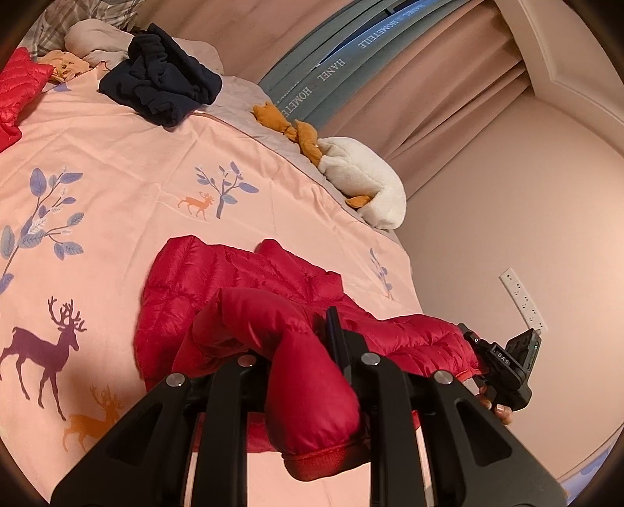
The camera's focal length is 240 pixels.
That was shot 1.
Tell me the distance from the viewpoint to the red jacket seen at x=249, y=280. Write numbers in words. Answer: Twenty-seven centimetres
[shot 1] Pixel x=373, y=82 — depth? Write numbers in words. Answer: One hundred five centimetres
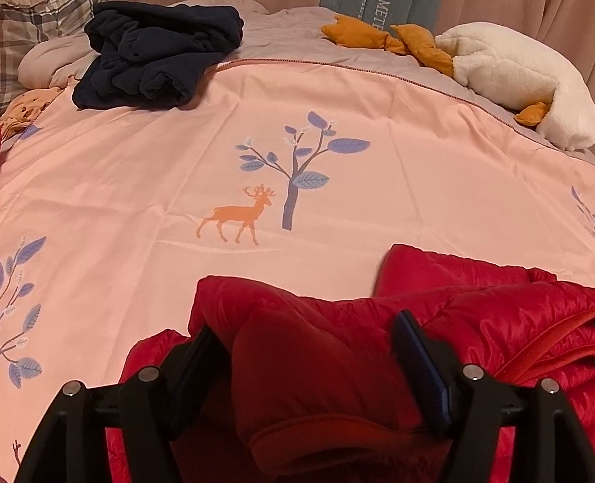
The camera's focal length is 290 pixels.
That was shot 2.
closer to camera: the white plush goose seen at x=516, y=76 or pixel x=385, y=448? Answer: Pixel x=385, y=448
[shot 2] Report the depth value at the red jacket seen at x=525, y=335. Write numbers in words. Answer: Ten centimetres
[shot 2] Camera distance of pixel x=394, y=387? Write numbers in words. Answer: Eight centimetres
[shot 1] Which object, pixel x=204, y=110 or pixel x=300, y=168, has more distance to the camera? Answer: Pixel x=300, y=168
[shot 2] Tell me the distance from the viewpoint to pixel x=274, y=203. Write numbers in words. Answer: Twenty-seven centimetres
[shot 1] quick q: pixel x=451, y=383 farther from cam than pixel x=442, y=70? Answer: Nope
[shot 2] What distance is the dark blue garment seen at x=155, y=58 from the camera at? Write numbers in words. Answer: Thirty-three centimetres
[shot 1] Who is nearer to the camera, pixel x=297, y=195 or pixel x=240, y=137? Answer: Pixel x=240, y=137
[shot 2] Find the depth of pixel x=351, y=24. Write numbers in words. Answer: Fifty-seven centimetres
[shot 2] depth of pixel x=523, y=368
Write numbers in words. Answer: Nine centimetres
